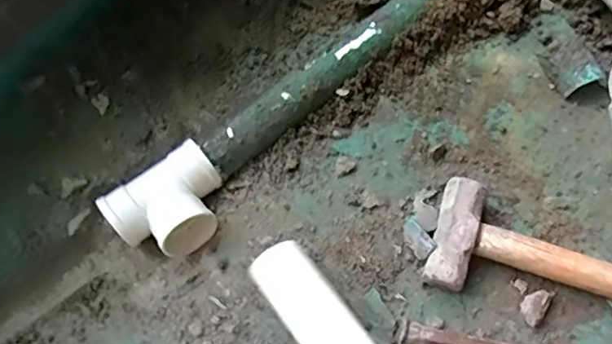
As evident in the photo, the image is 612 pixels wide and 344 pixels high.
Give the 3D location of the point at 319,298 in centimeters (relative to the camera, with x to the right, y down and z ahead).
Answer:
(1.2, 10.9, 47.6)

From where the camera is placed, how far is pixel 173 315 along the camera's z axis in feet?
1.75

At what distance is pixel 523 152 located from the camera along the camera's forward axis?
55.8 centimetres

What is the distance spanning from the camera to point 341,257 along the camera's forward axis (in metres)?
0.54

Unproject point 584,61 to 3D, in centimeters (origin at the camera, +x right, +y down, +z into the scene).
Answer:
(29.4, -11.7, 56.2)

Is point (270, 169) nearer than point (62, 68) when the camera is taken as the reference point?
Yes

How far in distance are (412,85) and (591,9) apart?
0.738ft

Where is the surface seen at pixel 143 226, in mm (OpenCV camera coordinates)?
(-151, 51, 541)

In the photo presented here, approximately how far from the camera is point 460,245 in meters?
0.49

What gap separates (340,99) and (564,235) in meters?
0.27

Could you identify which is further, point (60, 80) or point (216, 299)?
point (60, 80)

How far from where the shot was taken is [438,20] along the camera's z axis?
602mm

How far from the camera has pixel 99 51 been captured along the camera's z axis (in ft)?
2.13

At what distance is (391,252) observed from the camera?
1.744ft

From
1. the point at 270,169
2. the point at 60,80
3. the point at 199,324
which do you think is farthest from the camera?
the point at 60,80

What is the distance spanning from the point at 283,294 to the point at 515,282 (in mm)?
219

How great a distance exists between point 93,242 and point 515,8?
51.7 centimetres

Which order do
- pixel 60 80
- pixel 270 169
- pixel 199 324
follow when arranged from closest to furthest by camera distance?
pixel 199 324 → pixel 270 169 → pixel 60 80

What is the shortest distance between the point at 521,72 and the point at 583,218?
0.18 meters

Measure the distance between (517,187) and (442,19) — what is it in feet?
0.66

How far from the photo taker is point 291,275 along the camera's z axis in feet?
1.60

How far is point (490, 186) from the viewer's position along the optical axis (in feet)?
1.80

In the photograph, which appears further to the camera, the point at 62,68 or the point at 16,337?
the point at 62,68
